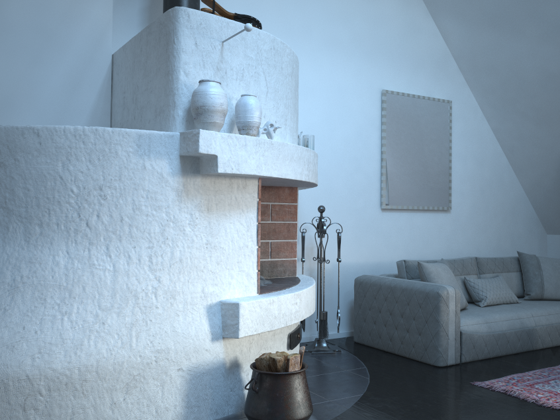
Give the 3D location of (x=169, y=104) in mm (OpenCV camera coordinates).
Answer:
(-619, -592, 3315)

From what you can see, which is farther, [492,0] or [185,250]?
[492,0]

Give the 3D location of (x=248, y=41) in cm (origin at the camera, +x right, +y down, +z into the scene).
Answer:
(-19, -103, 358)

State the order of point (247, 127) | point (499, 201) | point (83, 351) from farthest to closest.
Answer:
point (499, 201) → point (247, 127) → point (83, 351)

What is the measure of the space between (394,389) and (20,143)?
2718 mm

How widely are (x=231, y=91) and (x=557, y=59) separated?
11.8 feet

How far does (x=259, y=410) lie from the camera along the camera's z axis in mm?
3135

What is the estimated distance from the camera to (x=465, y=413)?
3.40 meters

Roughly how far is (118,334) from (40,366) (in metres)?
0.38

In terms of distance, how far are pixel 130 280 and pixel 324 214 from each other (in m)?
2.67

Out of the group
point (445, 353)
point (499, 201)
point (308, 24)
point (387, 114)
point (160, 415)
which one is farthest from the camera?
point (499, 201)

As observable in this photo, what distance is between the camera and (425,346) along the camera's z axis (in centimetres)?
453

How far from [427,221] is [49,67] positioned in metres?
3.91

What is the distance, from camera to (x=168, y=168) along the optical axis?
322cm

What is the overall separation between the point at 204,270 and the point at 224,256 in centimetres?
16

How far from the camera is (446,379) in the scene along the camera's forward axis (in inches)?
162

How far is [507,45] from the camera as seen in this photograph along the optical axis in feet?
18.9

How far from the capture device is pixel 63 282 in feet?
9.75

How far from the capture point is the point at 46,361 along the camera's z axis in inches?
110

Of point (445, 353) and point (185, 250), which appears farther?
point (445, 353)

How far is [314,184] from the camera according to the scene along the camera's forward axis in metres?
4.19

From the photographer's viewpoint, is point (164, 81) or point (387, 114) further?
point (387, 114)

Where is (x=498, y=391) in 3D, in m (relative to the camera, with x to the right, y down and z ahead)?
(1.44, 1.19, 3.83)
